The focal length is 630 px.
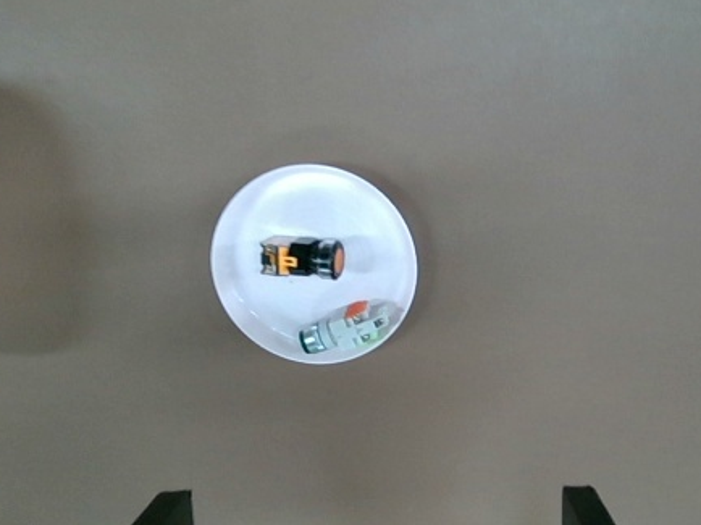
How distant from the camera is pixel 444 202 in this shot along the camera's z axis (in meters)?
0.55

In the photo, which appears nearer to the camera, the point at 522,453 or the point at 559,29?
the point at 559,29

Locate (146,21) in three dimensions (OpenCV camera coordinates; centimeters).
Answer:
(-17.1, -20.3, 54.9)

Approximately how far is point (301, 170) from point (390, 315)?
0.15m

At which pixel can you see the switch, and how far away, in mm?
[299,257], 542 mm

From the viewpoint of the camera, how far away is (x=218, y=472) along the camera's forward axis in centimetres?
65.7

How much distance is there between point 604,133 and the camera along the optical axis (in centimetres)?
51.0

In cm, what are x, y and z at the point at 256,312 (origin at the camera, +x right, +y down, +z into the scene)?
(-8.7, 4.7, 59.7)

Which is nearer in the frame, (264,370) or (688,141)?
(688,141)

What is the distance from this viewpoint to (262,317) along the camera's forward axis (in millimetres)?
598

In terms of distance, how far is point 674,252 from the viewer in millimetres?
526

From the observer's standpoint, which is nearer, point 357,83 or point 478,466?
point 357,83

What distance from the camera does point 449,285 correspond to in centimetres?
56.7

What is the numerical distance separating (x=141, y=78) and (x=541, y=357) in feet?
1.43

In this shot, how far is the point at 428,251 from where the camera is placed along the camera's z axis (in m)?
0.56

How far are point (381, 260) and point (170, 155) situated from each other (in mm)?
210

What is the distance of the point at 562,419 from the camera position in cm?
58.4

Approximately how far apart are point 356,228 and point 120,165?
0.720ft
